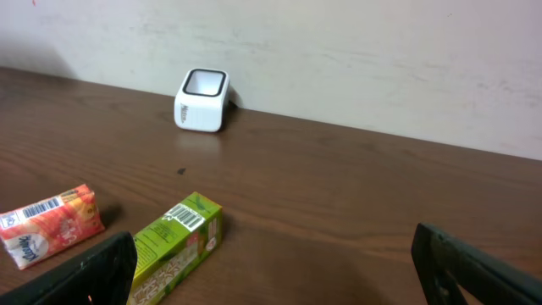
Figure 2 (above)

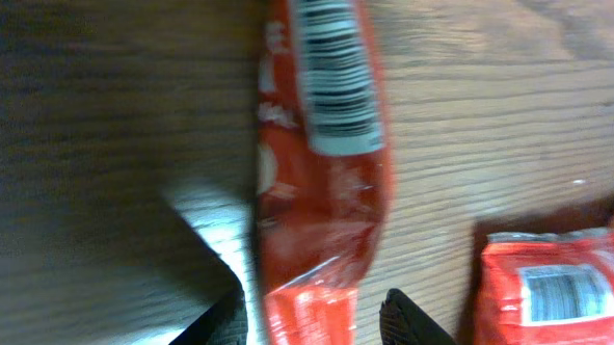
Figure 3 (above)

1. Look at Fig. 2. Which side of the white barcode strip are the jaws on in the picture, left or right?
right
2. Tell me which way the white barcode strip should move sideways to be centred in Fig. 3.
left
